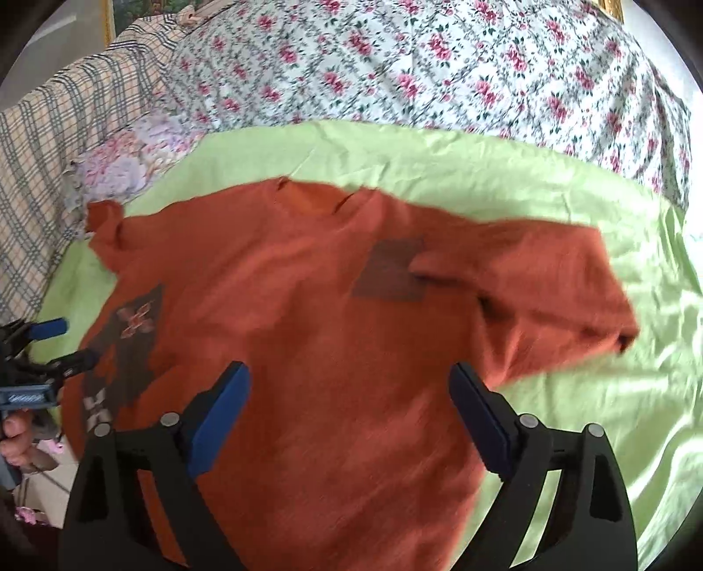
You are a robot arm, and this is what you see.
Input: So how far away from us is the spot at (158, 99) in this picture?
Output: 50.4 centimeters
Input: Measured from the camera, is the spot at (487, 242) farther than the spot at (336, 196)? Answer yes or no.
Output: No
Input: Find the distance between the spot at (393, 446) and the camera.
Output: 14.6 centimeters
Input: The spot at (251, 360) and the spot at (411, 113): which of them is farther from the lens?
Output: The spot at (411, 113)
Input: Work out how far the spot at (251, 340) is from the camera's viewpoint.
Output: 23.2 centimeters
